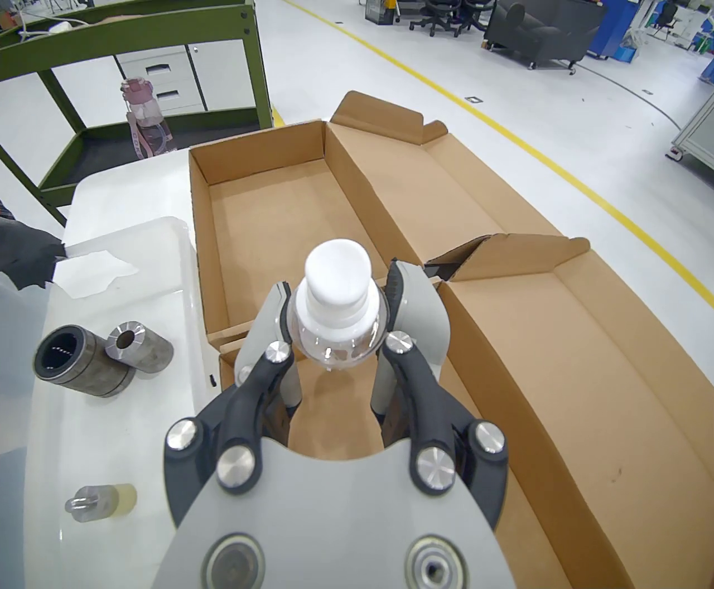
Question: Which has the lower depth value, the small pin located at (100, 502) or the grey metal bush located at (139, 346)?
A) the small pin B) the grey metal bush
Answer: A) the small pin

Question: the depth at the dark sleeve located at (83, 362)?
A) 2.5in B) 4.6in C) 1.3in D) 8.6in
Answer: D) 8.6in

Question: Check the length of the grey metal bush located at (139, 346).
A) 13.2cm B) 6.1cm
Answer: B) 6.1cm

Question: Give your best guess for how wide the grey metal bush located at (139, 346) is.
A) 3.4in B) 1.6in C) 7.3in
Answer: B) 1.6in

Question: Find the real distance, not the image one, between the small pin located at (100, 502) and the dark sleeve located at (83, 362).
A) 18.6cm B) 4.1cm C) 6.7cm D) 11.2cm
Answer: D) 11.2cm

